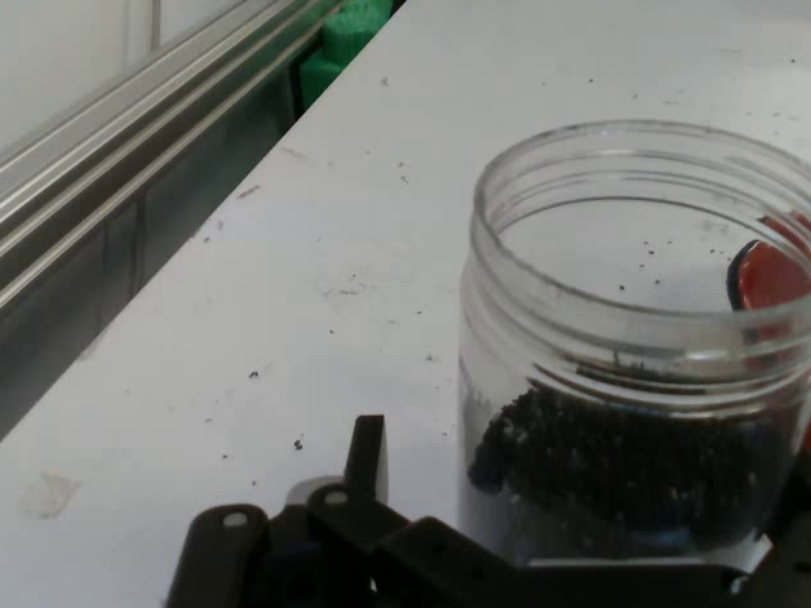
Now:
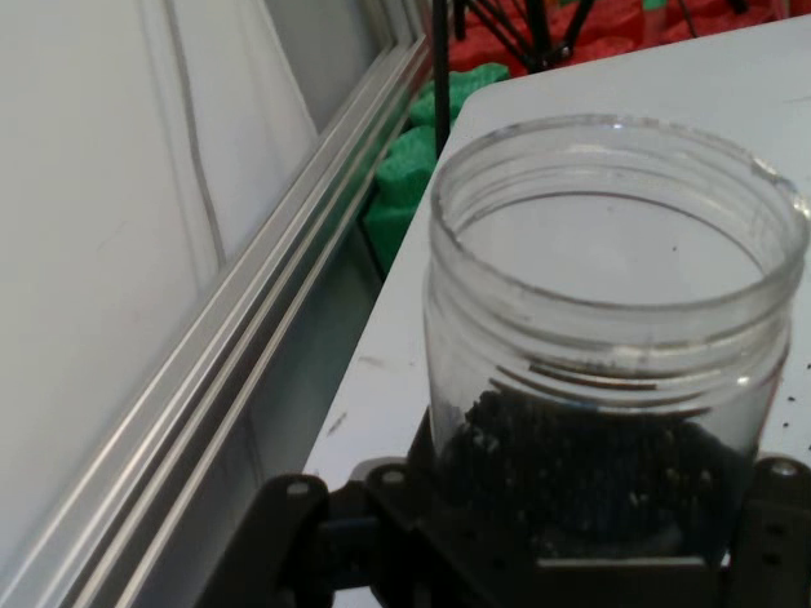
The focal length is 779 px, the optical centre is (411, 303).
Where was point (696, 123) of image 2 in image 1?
[632, 48]
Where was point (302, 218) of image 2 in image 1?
[246, 32]
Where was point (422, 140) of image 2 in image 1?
[377, 6]
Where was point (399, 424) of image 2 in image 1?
[309, 204]
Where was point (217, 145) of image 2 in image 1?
out of view
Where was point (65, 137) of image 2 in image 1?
out of view
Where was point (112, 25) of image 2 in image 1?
out of view
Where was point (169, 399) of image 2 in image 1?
[78, 143]
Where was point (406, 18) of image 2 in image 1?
out of view
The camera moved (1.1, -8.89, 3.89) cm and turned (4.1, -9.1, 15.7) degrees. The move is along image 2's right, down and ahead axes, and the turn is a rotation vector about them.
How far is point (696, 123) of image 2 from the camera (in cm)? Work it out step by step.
In image 1: (632, 48)
Lens distortion: small
Without the rotation = (632, 48) rotated by (-4.1, 9.1, -15.7) degrees = (690, 28)
Parallax in y = 28 - 123 = -95 px
Pixels from centre = 28 - 303 = -275 px
Depth = (focal length * move down - pixels from centre * move ahead) / parallax = (779 * (-8.89) - (-275) * 3.89) / (-95) = (-6925.31 - (-1069.75)) / (-95) = -5855.56 / (-95) = 61.6 cm
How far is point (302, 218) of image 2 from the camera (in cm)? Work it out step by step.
In image 1: (246, 32)
Lens distortion: small
Without the rotation = (246, 32) rotated by (-4.1, 9.1, -15.7) degrees = (316, 134)
Parallax in y = 134 - 218 = -84 px
Pixels from centre = 134 - 303 = -169 px
Depth = (focal length * move down - pixels from centre * move ahead) / parallax = (779 * (-8.89) - (-169) * 3.89) / (-84) = (-6925.31 - (-657.41)) / (-84) = -6267.9 / (-84) = 74.6 cm
